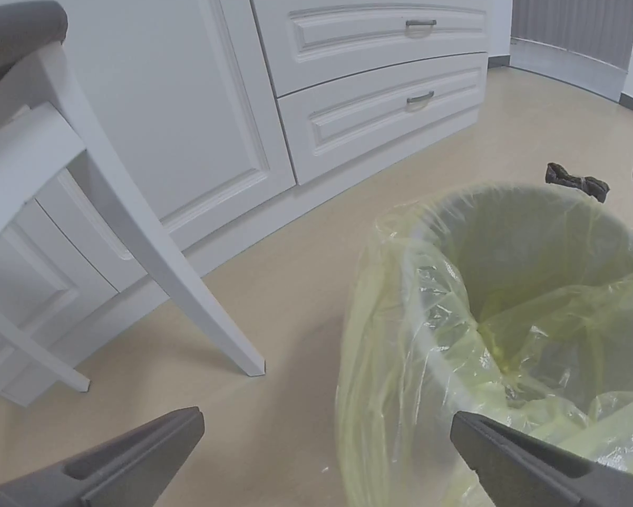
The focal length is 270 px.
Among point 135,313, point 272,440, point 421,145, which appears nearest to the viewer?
point 272,440

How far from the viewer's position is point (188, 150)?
1.313 feet

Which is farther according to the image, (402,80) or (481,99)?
(481,99)

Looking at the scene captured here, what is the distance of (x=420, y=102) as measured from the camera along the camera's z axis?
0.65 metres

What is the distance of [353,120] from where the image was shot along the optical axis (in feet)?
1.84

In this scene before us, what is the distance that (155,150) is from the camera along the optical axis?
0.37 meters

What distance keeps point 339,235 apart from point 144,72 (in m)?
0.44

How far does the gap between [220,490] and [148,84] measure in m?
0.55

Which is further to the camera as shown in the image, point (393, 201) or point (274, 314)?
point (393, 201)

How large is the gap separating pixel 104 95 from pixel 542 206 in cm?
52.1

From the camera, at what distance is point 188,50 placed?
322 millimetres

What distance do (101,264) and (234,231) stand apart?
25.1cm

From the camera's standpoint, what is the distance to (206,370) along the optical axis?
0.39m

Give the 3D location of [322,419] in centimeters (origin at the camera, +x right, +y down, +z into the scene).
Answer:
(0.7, 21.3, 31.4)

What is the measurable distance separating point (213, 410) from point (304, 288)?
249 millimetres

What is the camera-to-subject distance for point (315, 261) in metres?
0.52

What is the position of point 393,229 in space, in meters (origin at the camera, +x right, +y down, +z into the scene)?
(0.053, -0.017, 0.186)

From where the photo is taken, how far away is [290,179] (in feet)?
1.80

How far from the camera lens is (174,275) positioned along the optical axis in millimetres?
217

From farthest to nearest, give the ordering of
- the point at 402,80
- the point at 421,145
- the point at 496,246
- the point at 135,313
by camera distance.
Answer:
the point at 421,145 > the point at 402,80 > the point at 135,313 > the point at 496,246

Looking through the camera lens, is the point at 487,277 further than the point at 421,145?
No

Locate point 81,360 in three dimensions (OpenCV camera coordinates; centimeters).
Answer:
(-49.4, 20.8, 43.6)

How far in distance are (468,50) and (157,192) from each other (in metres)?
0.90
